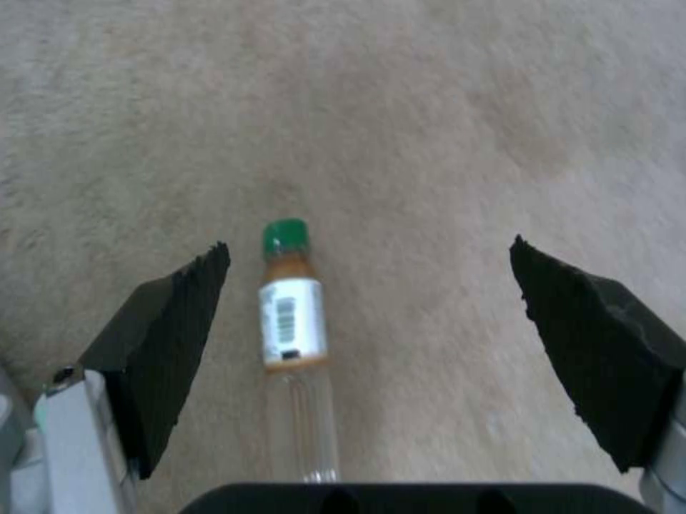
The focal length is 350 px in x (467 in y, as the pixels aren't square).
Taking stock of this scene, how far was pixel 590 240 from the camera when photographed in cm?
38.2

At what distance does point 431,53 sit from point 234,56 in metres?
0.21

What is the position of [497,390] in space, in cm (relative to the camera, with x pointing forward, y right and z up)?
(33.3, 14.8, -9.6)

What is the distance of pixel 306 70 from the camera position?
1.176ft

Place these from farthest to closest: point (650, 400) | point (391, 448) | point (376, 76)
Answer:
point (376, 76), point (391, 448), point (650, 400)

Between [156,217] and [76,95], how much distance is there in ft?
0.38

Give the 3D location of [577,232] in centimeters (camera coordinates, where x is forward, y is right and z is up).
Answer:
(38.1, 25.6, 2.0)

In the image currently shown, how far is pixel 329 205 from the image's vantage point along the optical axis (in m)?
0.34

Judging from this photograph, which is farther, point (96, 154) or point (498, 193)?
point (498, 193)

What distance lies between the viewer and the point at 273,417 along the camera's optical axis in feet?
0.87

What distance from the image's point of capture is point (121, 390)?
0.07m

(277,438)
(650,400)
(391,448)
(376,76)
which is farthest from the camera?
(376,76)

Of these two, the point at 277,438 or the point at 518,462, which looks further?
the point at 518,462

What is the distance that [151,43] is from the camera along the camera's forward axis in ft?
1.10

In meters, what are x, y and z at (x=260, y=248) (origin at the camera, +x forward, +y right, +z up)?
(0.317, -0.076, 0.005)

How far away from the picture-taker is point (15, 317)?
0.27 meters

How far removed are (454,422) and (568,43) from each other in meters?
0.38

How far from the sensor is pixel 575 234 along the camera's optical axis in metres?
0.38

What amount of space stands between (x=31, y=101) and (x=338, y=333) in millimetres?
312

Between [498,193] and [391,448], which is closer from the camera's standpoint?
[391,448]

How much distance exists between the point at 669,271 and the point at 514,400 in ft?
0.77

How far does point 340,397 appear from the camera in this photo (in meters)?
0.31

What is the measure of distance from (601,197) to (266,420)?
405 millimetres
